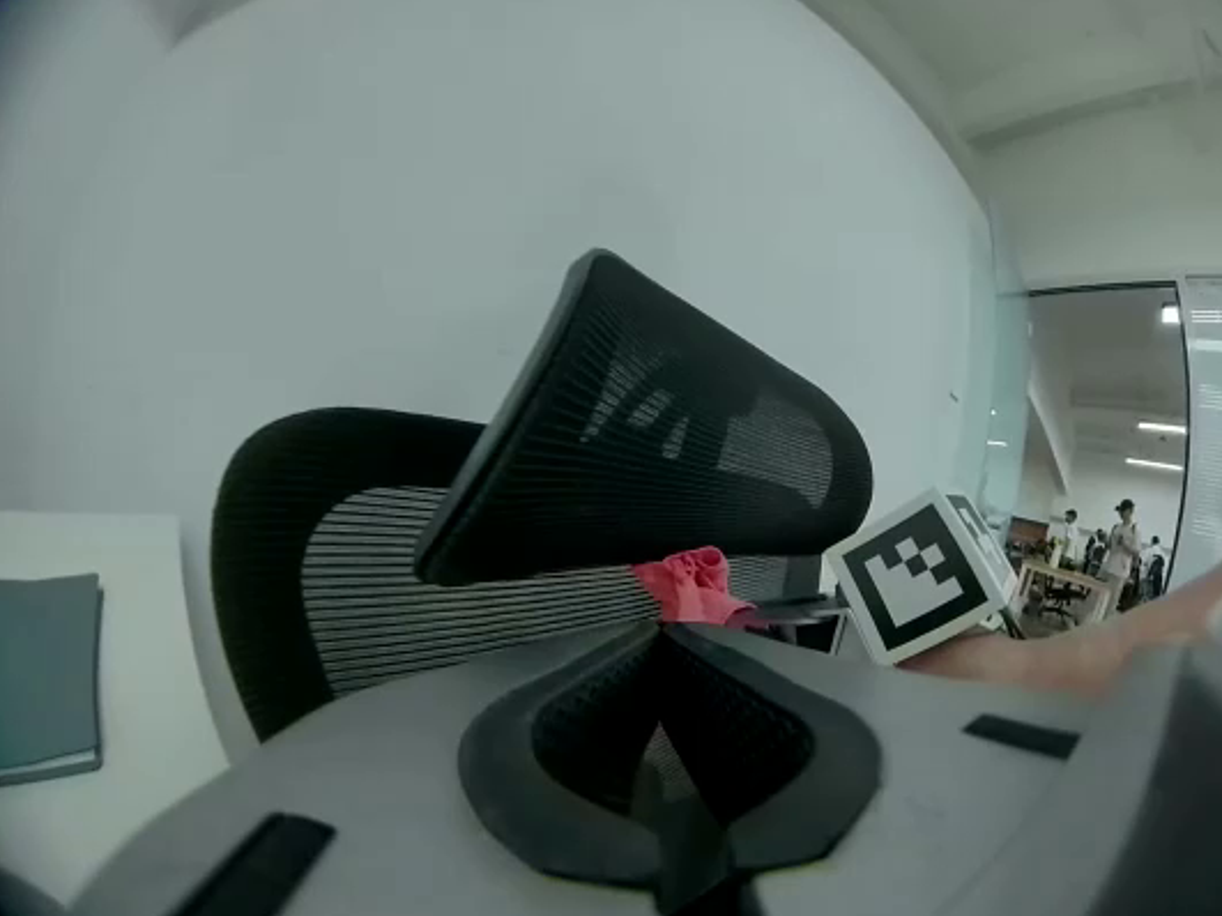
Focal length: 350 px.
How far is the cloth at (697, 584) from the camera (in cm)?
25.7
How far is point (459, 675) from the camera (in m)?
0.068
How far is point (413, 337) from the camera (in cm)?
39.0
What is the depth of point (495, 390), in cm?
44.4
